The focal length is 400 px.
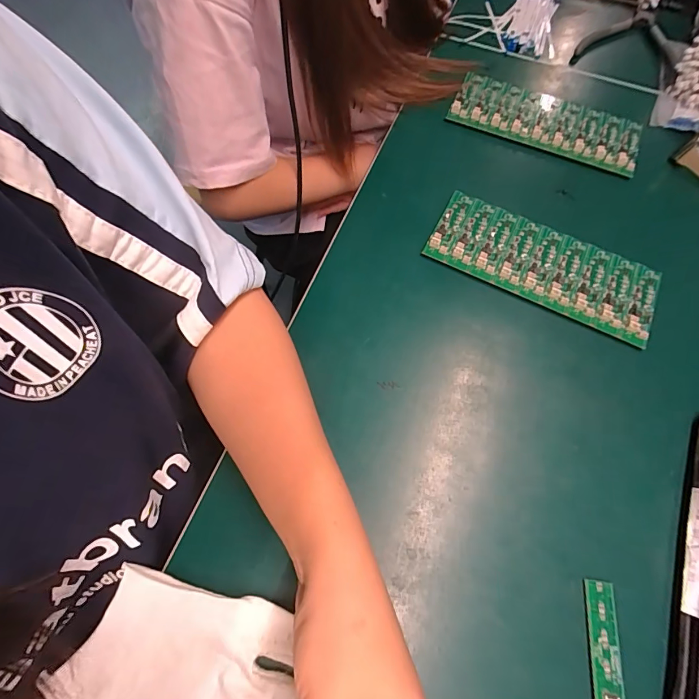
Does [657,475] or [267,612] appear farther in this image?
[657,475]

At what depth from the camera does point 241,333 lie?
0.254 metres

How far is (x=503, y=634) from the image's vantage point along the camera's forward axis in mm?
242

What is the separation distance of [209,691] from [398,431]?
191 mm

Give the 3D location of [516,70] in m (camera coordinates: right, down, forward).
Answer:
(0.198, -0.331, 0.469)

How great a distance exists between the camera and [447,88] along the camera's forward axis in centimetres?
43.6

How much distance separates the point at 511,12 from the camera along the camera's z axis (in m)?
0.503

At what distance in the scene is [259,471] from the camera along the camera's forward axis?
0.776 feet

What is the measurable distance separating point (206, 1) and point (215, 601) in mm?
425

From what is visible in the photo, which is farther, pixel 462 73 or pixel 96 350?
pixel 462 73

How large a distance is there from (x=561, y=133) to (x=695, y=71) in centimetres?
17.1

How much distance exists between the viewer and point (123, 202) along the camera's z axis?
194 mm

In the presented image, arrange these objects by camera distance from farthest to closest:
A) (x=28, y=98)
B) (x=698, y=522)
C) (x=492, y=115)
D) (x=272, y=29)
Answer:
(x=492, y=115)
(x=272, y=29)
(x=698, y=522)
(x=28, y=98)

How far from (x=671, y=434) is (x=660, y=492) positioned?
0.047 metres

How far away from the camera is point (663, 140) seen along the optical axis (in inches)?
16.56

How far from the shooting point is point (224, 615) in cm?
23.7

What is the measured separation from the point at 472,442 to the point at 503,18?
0.542m

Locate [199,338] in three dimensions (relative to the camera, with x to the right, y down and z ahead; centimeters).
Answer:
(-9.1, -0.7, 23.9)

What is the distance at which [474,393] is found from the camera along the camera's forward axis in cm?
30.3

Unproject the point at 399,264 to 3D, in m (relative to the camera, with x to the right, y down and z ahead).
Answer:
(0.044, -0.075, 0.349)

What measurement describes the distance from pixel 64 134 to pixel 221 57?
227 millimetres

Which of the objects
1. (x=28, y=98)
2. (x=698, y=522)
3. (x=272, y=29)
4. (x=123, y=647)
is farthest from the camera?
(x=272, y=29)

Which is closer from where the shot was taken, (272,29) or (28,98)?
(28,98)
